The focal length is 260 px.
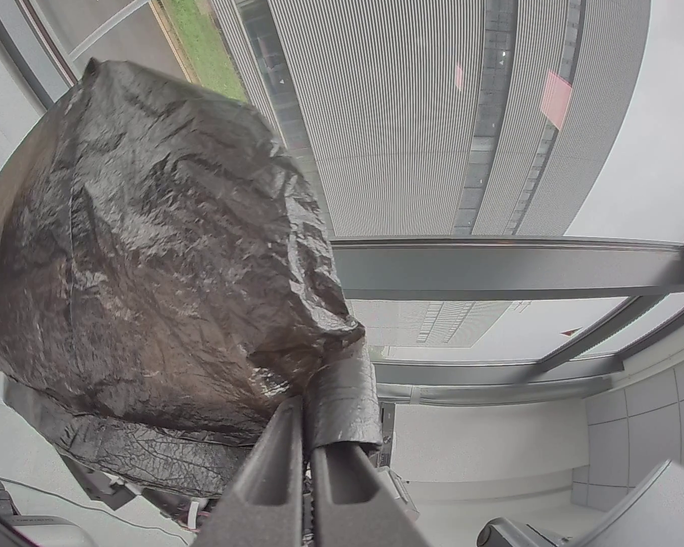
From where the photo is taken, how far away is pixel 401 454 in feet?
6.431

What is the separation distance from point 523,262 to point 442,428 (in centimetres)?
193.6

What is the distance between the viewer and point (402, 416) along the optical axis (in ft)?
6.739

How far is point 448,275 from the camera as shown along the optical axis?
68.9cm

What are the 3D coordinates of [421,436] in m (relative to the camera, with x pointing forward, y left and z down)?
(1.991, -0.709, 1.375)

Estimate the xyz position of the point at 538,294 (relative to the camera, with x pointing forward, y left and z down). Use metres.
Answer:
(0.617, -0.526, 0.057)

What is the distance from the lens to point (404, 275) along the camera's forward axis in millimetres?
713

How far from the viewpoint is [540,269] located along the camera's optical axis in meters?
0.633

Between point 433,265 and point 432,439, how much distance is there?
198.2 centimetres

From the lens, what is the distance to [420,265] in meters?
0.719

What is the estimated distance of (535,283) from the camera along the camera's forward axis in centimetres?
61.7

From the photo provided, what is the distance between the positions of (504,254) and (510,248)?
0.033 m

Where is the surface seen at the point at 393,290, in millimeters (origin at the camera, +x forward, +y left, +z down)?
(699, -138, 47)

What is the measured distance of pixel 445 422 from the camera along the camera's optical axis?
2.014 metres

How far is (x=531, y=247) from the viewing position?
67.2cm
